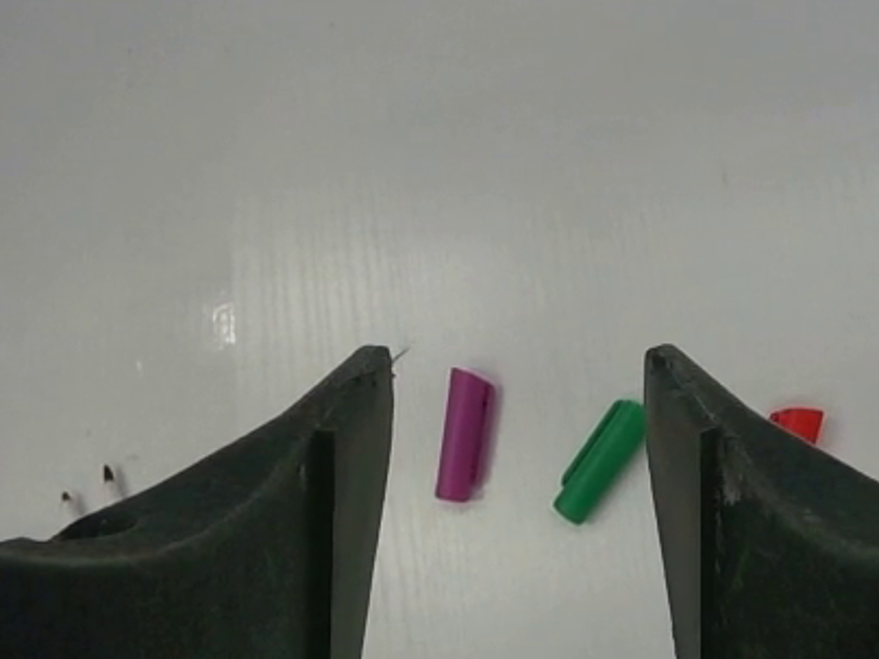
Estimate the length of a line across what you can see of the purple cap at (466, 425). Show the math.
Actual size: about 4.0 cm
Edge pixels: (457, 501), (473, 374)
Size in the image = sqrt((473 - 457)^2 + (501 - 374)^2) = 128 px
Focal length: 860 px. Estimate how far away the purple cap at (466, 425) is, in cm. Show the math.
Depth = focal length * actual size / size in the image = 860 * 4.0 / 128 = 26.9 cm
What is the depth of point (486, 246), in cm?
29.3
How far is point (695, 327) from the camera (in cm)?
26.6
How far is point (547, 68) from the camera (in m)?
0.303
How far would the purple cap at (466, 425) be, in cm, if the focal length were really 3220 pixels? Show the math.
Depth = focal length * actual size / size in the image = 3220 * 4.0 / 128 = 100.6 cm
